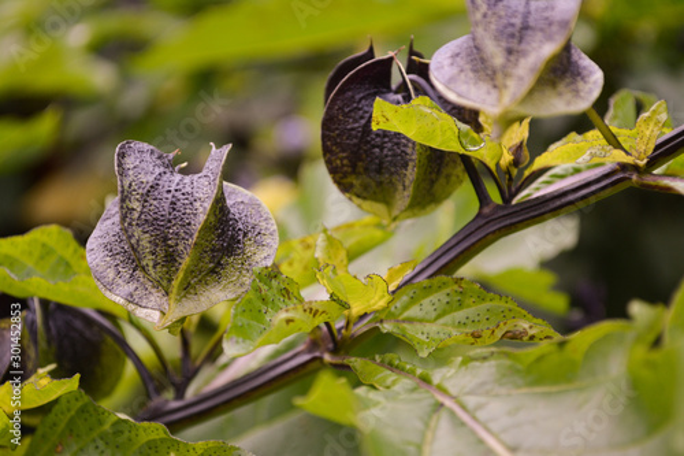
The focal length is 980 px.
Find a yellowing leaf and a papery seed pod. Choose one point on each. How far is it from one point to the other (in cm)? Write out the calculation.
Yellowing leaf: pixel (457, 317), depth ≈ 15.4 cm
Papery seed pod: pixel (177, 237), depth ≈ 15.0 cm
Difference in the image plane ≈ 4.5 cm
Depth difference = 15.4 - 15.0 = 0.4 cm
Straight-line distance = sqrt(difference in the image plane^2 + depth difference^2) = sqrt(4.5^2 + 0.4^2) = 4.5 cm
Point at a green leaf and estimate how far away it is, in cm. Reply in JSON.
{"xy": [111, 434], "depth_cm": 16.0}
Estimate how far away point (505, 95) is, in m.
0.138
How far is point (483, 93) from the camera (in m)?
0.140
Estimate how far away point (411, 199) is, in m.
0.163
